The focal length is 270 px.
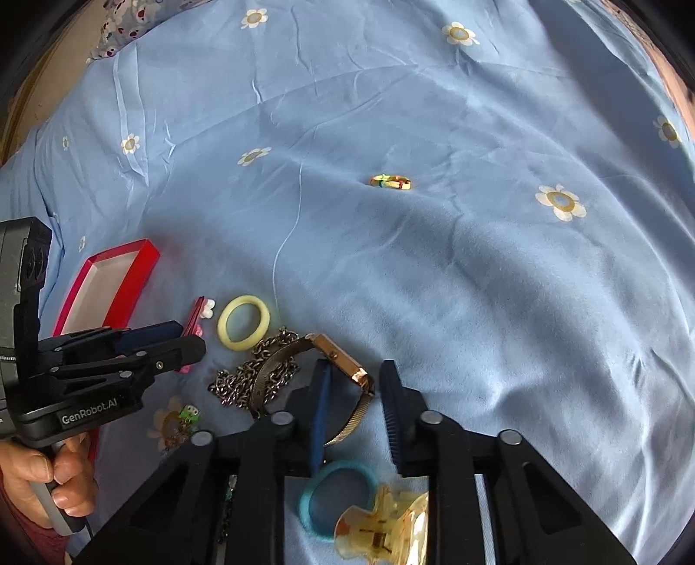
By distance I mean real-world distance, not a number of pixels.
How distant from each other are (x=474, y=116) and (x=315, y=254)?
24.5cm

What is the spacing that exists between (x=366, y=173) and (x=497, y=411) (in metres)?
0.201

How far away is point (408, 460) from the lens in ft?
0.212

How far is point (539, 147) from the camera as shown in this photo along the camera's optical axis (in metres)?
0.199

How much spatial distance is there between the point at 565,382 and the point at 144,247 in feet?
1.214

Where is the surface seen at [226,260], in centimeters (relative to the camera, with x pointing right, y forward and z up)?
(-10.0, 19.3, 3.0)

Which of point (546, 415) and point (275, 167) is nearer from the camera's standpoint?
point (546, 415)

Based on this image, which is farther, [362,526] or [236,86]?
[236,86]

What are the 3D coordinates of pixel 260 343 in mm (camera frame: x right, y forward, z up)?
(-54, 150, -27)

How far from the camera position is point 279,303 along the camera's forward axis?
0.517ft

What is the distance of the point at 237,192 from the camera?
246 mm

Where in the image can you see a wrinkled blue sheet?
(478, 260)

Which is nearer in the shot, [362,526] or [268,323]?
[362,526]

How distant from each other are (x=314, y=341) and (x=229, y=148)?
0.350 meters

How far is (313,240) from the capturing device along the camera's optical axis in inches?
6.89

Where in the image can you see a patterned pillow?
(130, 26)

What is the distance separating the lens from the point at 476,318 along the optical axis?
122 millimetres

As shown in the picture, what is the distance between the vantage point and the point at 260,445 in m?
0.063

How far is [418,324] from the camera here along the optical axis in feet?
0.422
